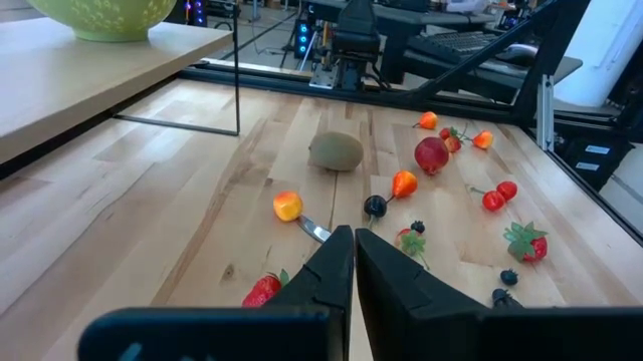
Q: In the horizontal range covered by the brown-green kiwi-like ball at <336, 148> and the strawberry at <527, 246>, is the brown-green kiwi-like ball at <336, 148> at the left or right end?
A: left
Q: If you guide a person sharing the camera's view toward the strawberry at <527, 246> by clock directions, with 12 straight ahead, is it closer to 9 o'clock or 3 o'clock?
A: 3 o'clock
